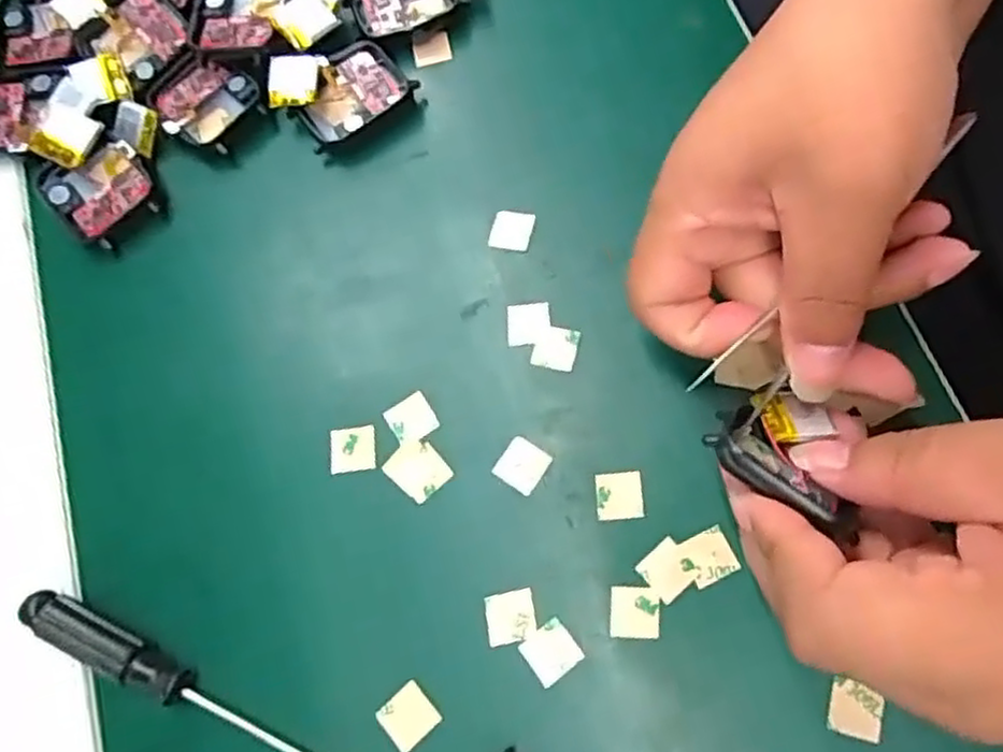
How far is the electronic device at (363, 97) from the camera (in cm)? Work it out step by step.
Endpoints: (303, 126), (396, 65)
Real size ≈ 4.5 cm
Apparent size = sqrt((396 - 303)^2 + (126 - 65)^2) = 111 px
Focal length ≈ 780 px
Distance from the camera = focal length * real size / apparent size = 780 * 4.5 / 111 = 31.6 cm
